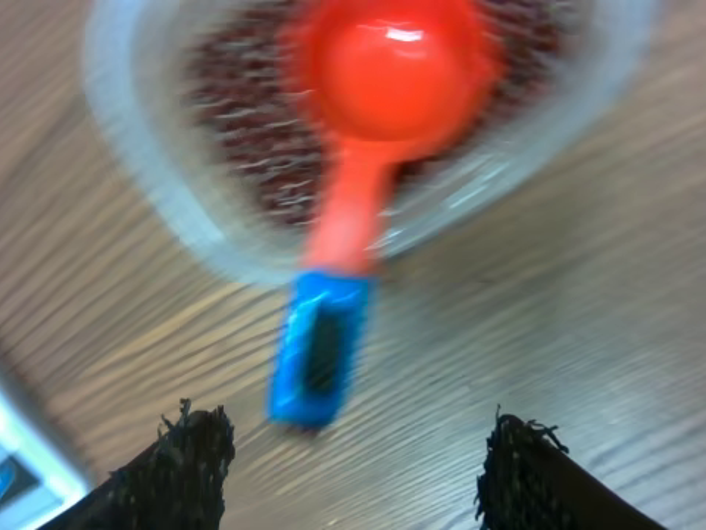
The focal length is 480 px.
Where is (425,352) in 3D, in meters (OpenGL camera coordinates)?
(0.036, -0.043, -0.235)

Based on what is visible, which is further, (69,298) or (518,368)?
(69,298)

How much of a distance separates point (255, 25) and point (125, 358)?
0.19 metres

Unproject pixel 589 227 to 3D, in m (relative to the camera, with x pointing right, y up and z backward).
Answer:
(0.105, 0.017, -0.210)

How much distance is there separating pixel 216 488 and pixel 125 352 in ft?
0.66

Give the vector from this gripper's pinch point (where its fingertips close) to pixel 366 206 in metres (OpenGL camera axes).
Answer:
(0.003, 0.053, -0.057)

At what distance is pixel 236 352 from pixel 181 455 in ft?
0.60

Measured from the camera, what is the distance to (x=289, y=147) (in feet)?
0.60

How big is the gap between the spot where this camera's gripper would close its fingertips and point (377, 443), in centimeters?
16.6

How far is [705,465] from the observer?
0.22 metres

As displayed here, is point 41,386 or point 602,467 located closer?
point 602,467

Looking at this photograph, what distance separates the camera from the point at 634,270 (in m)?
0.21

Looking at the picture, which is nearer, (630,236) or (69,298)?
(630,236)

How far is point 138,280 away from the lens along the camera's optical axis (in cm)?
25.3

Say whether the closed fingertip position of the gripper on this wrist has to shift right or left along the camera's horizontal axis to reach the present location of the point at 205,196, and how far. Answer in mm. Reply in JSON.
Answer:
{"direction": "left", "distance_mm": 53}

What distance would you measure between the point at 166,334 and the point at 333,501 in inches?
5.03

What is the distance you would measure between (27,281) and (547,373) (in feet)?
0.91

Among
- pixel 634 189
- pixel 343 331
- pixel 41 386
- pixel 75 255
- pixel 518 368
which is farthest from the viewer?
pixel 41 386

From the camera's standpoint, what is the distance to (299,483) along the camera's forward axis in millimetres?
263

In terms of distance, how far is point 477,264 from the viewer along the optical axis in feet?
0.73

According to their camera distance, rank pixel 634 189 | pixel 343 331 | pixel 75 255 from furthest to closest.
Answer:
pixel 75 255
pixel 634 189
pixel 343 331

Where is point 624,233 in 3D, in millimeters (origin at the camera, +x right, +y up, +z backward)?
(120, 14, -208)

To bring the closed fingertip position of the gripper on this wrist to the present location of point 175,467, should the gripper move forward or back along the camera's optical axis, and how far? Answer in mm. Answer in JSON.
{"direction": "back", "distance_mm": 25}

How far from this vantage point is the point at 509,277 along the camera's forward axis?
220 mm

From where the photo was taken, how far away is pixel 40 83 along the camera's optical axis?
23.9cm

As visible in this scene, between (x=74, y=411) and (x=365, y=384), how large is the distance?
172mm

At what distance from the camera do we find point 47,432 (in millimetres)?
275
